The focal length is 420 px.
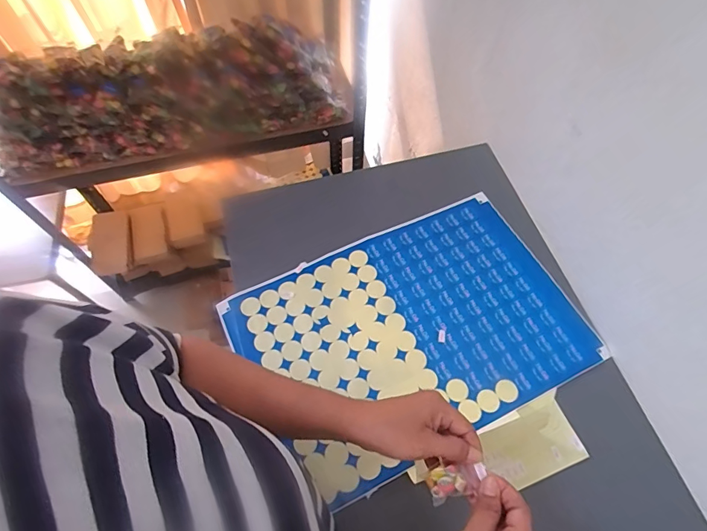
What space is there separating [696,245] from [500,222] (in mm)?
258

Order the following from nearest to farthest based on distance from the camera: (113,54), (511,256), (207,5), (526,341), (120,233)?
(526,341)
(511,256)
(113,54)
(207,5)
(120,233)

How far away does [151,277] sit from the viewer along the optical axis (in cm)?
141.1

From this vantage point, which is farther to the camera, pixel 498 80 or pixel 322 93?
pixel 322 93

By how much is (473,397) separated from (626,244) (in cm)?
28.7

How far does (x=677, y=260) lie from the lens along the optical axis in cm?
51.9

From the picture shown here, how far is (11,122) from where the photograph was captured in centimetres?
86.0

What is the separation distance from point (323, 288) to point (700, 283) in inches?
18.80

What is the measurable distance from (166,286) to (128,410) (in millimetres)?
1321

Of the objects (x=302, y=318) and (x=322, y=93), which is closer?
(x=302, y=318)

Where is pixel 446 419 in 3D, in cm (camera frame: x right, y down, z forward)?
(8.6, 14.3, 38.6)

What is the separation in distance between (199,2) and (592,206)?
3.459ft

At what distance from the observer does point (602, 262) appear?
57.8cm

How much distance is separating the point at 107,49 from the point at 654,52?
1.019 metres

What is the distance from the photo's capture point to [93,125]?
92.7cm

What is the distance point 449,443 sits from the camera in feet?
1.248

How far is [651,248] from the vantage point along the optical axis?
0.537m

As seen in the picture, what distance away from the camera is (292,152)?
148.1cm

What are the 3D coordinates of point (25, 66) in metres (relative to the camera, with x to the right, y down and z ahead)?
(-0.663, -0.402, 0.843)

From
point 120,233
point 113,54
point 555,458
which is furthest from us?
point 120,233

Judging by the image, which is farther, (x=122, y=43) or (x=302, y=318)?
(x=122, y=43)

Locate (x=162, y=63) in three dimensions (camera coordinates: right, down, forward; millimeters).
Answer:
(-431, -457, 942)

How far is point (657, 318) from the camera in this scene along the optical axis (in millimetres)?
532
